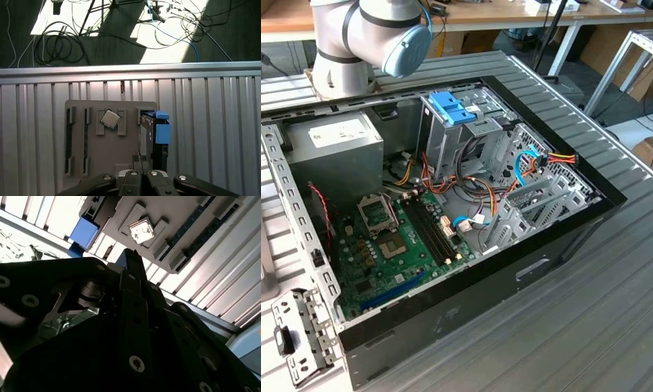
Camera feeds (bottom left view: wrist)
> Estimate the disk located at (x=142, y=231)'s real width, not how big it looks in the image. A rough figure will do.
Roughly 37 millimetres.
